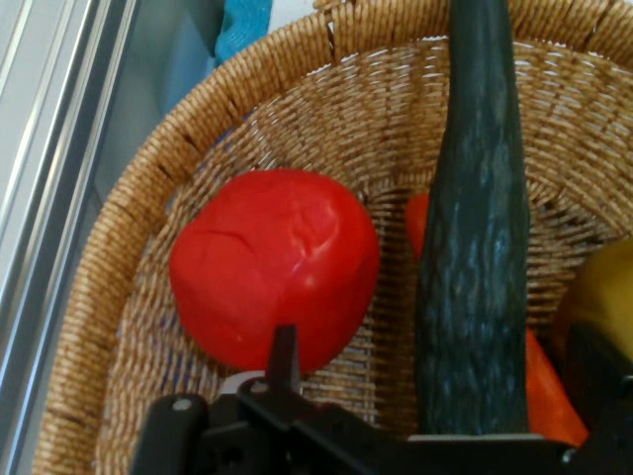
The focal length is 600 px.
The spot at pixel column 405, row 281 vs the spot at pixel column 31, row 136, which is nearer the lens?
spot at pixel column 405, row 281

The spot at pixel column 196, row 260 vs the spot at pixel column 581, row 113: is the first one nearer the camera?
Yes.

Work out how far the dark cucumber @ column 475, row 248 is from the camera's viewpoint. Answer in centimetres. No need to be exact. Leave out the unit.
18

Okay, the spot at pixel column 42, row 47 versus the spot at pixel column 500, row 215: which one's closer to the camera?
spot at pixel column 500, row 215

